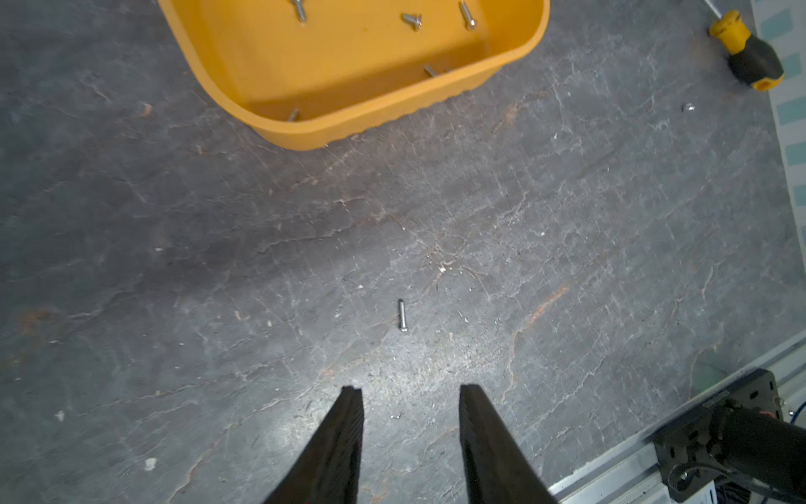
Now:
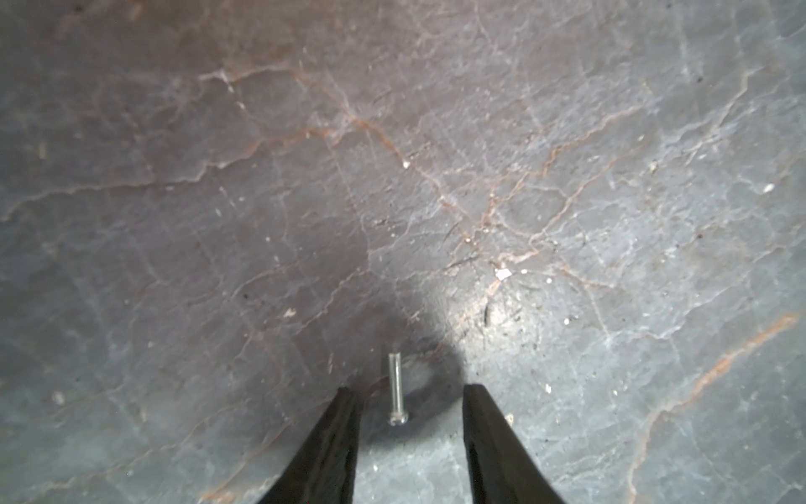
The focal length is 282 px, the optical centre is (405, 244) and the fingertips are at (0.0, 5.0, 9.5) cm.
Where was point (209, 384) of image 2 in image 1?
[328, 317]
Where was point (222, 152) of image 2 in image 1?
[339, 226]
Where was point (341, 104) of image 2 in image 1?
[381, 208]
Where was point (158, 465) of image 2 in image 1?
[304, 355]
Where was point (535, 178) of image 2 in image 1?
[451, 232]
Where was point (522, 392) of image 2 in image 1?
[455, 322]
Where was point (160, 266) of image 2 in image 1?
[314, 268]
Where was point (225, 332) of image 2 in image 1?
[336, 294]
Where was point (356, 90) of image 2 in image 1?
[386, 203]
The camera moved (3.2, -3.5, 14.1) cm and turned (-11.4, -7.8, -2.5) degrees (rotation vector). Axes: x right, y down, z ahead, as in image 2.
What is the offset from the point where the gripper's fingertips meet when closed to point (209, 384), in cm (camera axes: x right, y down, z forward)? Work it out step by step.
Same point in image 1: (328, 317)
Lens distortion: small
Without the rotation = (328, 317) rotated by (11.4, 7.8, 2.5) degrees = (368, 256)
Disparity in x = 368 - 209 = 159 px
Pixels from centre = 368 - 405 = -37 px
Depth = (focal length × move right - pixels from centre × move ahead) / disparity = (282 × 3.2 - (-37) × 14.1) / 159 = (902.4 - (-521.7)) / 159 = 1424.1 / 159 = 9.0 cm
Right of the camera ≈ -6.2 cm
Down from the camera ≈ 4.2 cm
Offset = (right, down, depth) - fingertips = (-6.2, 4.2, 9.0) - (0.0, 5.0, 9.5) = (-6.2, -0.8, -0.5) cm
If I closed now, would that point be between the fingertips? no
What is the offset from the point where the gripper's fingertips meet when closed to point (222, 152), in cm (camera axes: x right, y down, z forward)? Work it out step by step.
Same point in image 1: (339, 226)
Lens distortion: small
Without the rotation = (339, 226) rotated by (11.4, 7.8, 2.5) degrees = (379, 167)
Disparity in x = 379 - 222 = 157 px
Pixels from centre = 379 - 405 = -26 px
Depth = (focal length × move right - pixels from centre × move ahead) / disparity = (282 × 3.2 - (-26) × 14.1) / 157 = (902.4 - (-366.6)) / 157 = 1269 / 157 = 8.1 cm
Right of the camera = (x - centre x) × depth / focal length = (222 - 405) × 8.1 / 282 = -5.3 cm
Down from the camera = (y - centre y) × depth / focal length = (152 - 244) × 8.1 / 282 = -2.6 cm
Offset = (right, down, depth) - fingertips = (-5.3, -2.6, 8.1) - (0.0, 5.0, 9.5) = (-5.3, -7.6, -1.4) cm
If I closed now, would that point be between the fingertips? no
